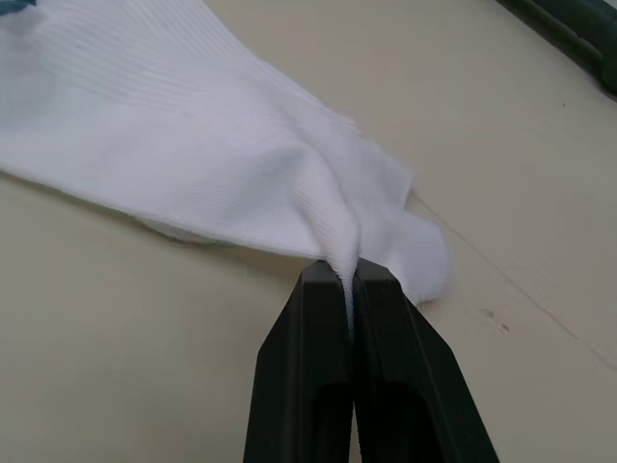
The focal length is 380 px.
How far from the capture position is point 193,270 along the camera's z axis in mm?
117

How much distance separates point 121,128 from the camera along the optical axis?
0.423 feet

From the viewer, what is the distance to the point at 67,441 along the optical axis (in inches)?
3.53

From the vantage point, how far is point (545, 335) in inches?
6.08

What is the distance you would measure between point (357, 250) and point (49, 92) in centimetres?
12.1

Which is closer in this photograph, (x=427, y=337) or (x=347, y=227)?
(x=427, y=337)

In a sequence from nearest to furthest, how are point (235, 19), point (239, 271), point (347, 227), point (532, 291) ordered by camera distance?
point (347, 227)
point (239, 271)
point (532, 291)
point (235, 19)

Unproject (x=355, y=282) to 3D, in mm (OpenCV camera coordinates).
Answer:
(10, 11, 79)

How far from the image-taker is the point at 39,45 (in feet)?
0.433

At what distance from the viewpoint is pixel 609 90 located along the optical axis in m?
0.328

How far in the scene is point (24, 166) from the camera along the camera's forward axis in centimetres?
11.9

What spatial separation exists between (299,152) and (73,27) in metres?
0.100

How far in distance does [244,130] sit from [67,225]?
6.2 cm

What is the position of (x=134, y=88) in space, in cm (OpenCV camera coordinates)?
(-6.3, -5.1, 13.6)

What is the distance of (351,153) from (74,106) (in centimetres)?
9.9

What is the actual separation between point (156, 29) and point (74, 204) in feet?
0.264

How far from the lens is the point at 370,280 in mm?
77

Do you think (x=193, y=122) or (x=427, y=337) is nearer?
(x=427, y=337)

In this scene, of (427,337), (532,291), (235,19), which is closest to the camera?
(427,337)

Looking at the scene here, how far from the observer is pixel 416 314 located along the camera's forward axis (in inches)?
2.78

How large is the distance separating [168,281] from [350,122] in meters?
0.121

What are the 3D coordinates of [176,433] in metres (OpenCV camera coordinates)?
(-0.034, 0.053, 0.097)

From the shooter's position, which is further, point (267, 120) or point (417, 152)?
point (417, 152)
